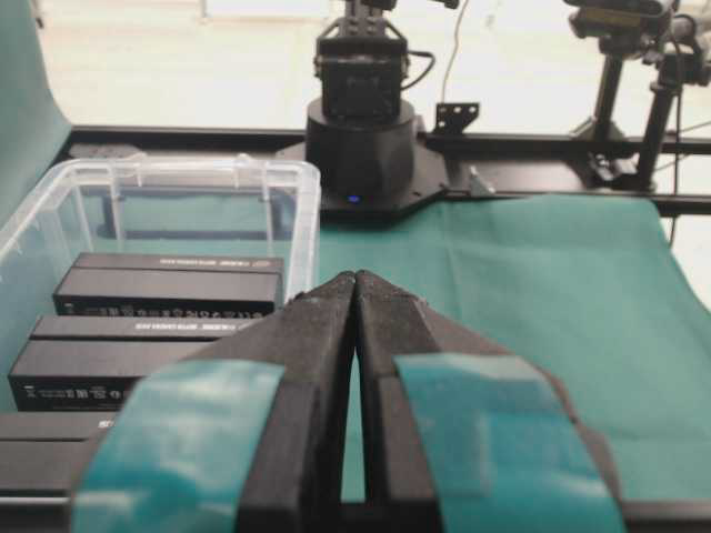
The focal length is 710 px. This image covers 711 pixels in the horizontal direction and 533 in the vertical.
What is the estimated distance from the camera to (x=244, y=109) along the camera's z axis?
2.142m

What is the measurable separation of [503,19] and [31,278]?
9.993 ft

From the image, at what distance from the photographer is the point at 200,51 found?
101.27 inches

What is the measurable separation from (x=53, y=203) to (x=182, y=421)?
44.6 centimetres

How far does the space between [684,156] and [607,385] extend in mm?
881

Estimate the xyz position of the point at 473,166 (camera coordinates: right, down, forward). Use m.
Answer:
(0.153, -0.112, 0.831)

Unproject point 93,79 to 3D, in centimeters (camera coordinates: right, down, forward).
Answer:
(-81.4, -59.3, 229.9)

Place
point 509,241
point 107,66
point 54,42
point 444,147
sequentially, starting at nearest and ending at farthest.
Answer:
point 509,241, point 444,147, point 107,66, point 54,42

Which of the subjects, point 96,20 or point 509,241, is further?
point 96,20

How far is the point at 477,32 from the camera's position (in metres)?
3.009

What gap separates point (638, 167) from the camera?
0.817m

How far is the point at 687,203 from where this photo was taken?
767mm

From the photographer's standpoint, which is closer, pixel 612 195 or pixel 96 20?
pixel 612 195

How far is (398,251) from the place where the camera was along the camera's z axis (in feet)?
2.240

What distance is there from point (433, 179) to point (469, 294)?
18.6cm

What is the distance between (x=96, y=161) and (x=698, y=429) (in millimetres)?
470

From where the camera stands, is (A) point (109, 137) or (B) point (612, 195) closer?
(B) point (612, 195)

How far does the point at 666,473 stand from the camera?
0.295 ft

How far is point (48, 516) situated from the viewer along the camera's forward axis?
9.2 centimetres

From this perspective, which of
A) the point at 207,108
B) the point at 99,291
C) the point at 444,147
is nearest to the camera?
the point at 99,291

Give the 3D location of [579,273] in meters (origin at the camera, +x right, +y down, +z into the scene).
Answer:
(0.223, 0.012, 0.667)

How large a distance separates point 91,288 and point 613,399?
0.395m

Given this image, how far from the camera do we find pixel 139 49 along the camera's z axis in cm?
255.9
